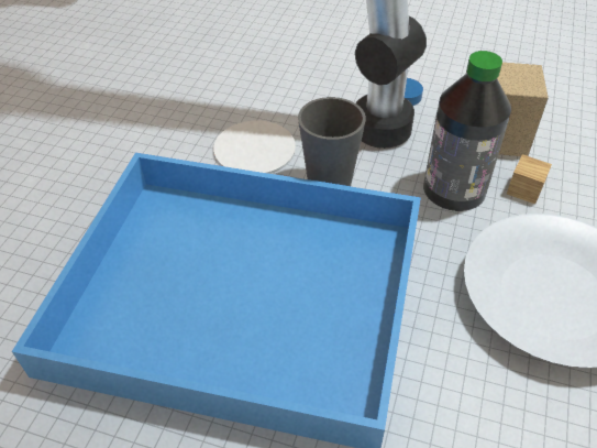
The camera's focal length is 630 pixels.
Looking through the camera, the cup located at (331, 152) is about sixty-two centimetres away.
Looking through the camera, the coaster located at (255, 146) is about seventy-three centimetres away.
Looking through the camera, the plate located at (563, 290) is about fifty-eight centimetres away.
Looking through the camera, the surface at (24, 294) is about fifty-nine centimetres away.
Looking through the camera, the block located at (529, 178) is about sixty-five centimetres away.
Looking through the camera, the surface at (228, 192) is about sixty-seven centimetres away.
